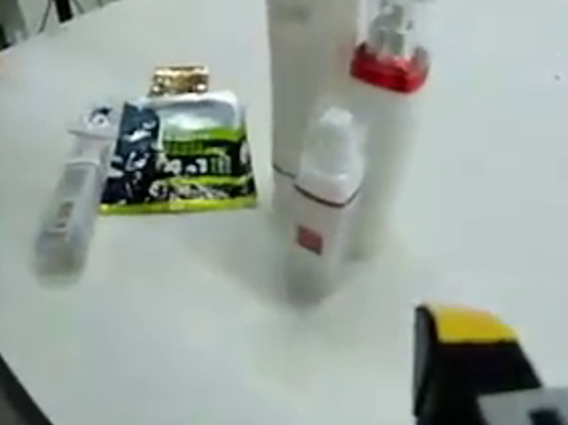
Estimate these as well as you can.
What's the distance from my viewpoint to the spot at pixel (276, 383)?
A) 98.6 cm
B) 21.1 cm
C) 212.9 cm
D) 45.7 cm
B
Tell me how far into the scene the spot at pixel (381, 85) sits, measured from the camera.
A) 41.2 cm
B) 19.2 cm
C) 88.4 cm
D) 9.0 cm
B
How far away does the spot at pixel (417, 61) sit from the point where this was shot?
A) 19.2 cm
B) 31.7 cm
A
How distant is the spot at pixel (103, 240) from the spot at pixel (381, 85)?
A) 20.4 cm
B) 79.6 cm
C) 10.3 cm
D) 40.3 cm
A
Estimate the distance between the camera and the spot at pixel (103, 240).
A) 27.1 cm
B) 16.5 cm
A
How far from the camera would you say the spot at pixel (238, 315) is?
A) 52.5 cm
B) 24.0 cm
B
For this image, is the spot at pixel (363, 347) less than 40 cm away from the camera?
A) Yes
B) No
A
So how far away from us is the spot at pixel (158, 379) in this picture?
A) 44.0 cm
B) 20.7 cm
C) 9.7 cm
B
